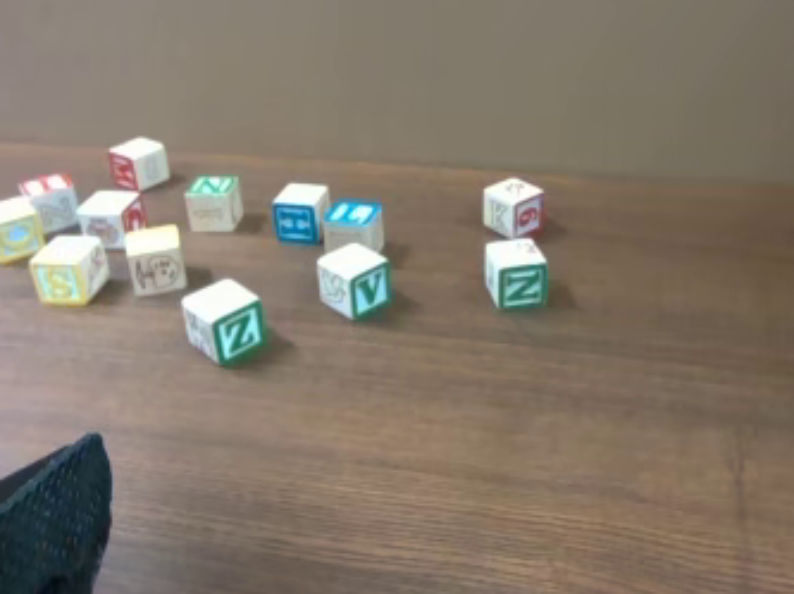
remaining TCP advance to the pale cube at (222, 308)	0.273 m
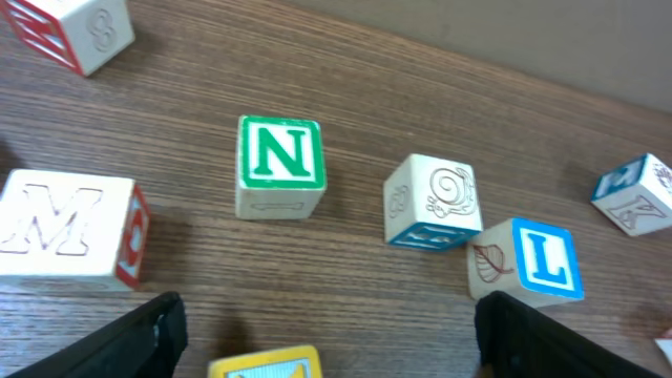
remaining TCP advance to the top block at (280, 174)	0.039 m
